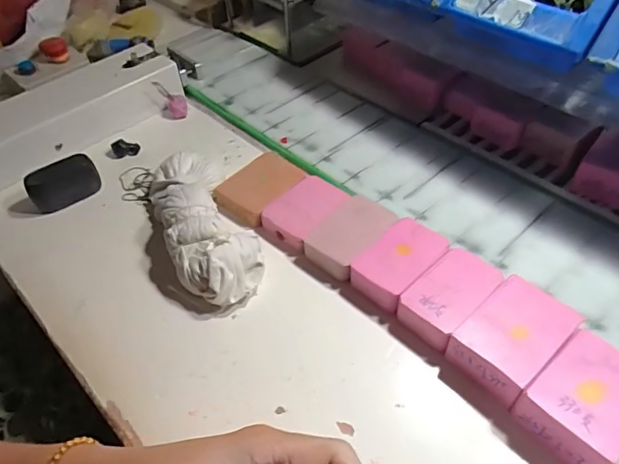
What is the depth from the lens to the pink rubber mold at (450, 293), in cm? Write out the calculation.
Opposite edges: (479, 257), (414, 333)
True size parallel to the image plane ≈ 7.2 cm
Size in pixels = sqrt((479 - 414)^2 + (333 - 257)^2) = 100 px
Focal length ≈ 490 px
Distance = focal length * true size / size in pixels = 490 * 7.2 / 100 = 35.3 cm
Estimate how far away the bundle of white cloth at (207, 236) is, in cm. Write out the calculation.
Opposite edges: (179, 152), (237, 304)
True size parallel to the image plane ≈ 13.7 cm
Size in pixels = sqrt((237 - 179)^2 + (304 - 152)^2) = 163 px
Distance = focal length * true size / size in pixels = 490 * 13.7 / 163 = 41.2 cm
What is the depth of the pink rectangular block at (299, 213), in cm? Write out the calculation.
Opposite edges: (327, 182), (277, 238)
True size parallel to the image plane ≈ 6.5 cm
Size in pixels = sqrt((327 - 277)^2 + (238 - 182)^2) = 75 px
Distance = focal length * true size / size in pixels = 490 * 6.5 / 75 = 42.5 cm
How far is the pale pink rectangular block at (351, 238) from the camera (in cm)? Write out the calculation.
Opposite edges: (375, 202), (320, 268)
True size parallel to the image plane ≈ 7.0 cm
Size in pixels = sqrt((375 - 320)^2 + (268 - 202)^2) = 86 px
Distance = focal length * true size / size in pixels = 490 * 7.0 / 86 = 39.9 cm
